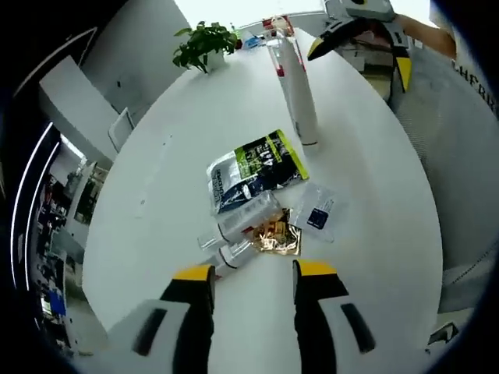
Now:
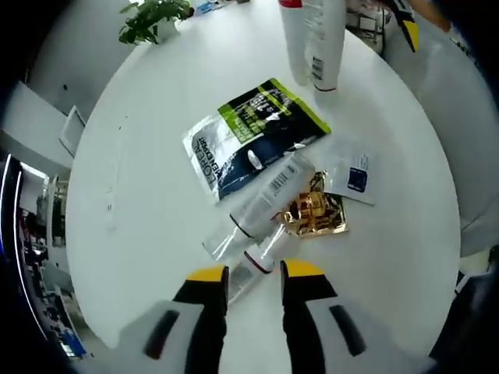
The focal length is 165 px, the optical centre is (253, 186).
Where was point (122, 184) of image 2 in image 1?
[156, 187]
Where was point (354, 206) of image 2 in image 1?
[310, 238]
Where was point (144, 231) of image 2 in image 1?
[164, 225]
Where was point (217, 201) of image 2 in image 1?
[216, 214]
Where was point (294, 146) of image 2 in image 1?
[276, 186]
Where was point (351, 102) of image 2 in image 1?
[336, 153]
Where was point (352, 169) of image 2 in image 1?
[314, 209]
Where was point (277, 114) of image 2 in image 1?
[271, 161]
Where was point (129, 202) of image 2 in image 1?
[158, 202]
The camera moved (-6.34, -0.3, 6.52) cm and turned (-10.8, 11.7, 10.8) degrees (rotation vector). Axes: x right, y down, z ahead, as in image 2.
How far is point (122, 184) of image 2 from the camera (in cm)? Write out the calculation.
Same point in image 1: (156, 187)
Lens distortion: too large to triangulate
Estimated depth ≈ 23.1 cm
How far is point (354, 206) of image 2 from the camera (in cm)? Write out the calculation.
Same point in image 1: (310, 238)
Lens distortion: too large to triangulate
Estimated depth ≈ 14.1 cm
